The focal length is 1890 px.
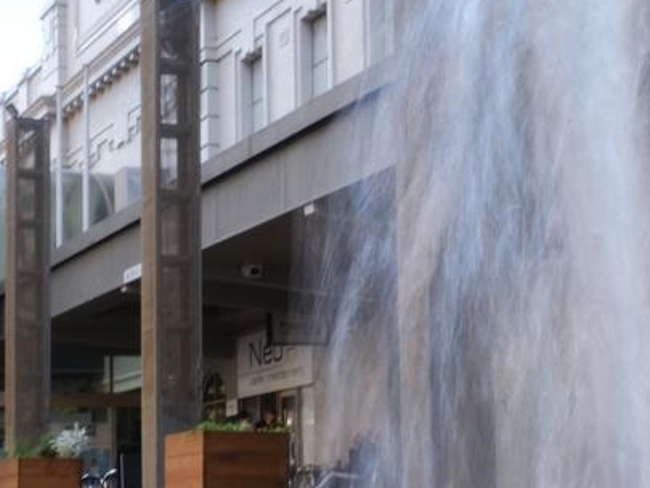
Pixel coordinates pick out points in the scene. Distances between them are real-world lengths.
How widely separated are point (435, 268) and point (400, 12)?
2.02 ft

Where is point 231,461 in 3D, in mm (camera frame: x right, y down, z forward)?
(-935, 2199, 19163)

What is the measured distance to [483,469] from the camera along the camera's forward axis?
8.41ft

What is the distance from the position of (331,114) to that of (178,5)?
7.56 ft

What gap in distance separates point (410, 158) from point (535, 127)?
0.87 ft

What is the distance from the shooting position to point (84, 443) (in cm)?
3765

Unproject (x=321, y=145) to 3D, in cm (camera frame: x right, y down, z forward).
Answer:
(-3, -124, 2391)

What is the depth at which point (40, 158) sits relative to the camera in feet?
97.2

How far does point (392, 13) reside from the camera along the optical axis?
3.68m

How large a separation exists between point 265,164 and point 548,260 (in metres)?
23.6

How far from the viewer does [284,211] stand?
25.1m

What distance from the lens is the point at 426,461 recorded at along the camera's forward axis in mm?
3263

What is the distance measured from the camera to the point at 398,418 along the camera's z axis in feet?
8.53

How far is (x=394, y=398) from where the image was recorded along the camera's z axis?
2555 mm

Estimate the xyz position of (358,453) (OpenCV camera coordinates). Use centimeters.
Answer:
(6, 34, 309)

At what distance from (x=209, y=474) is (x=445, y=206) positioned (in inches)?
652

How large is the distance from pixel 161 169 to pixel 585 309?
2005 centimetres

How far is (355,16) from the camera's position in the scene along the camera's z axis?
32262mm
